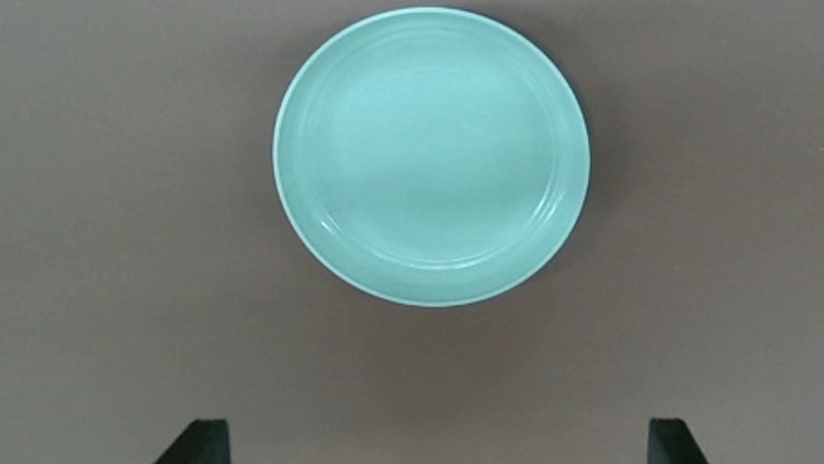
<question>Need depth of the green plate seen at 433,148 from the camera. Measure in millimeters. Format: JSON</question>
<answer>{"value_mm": 459}</answer>
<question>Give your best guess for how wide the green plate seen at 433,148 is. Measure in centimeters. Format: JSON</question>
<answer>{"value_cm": 19.5}</answer>
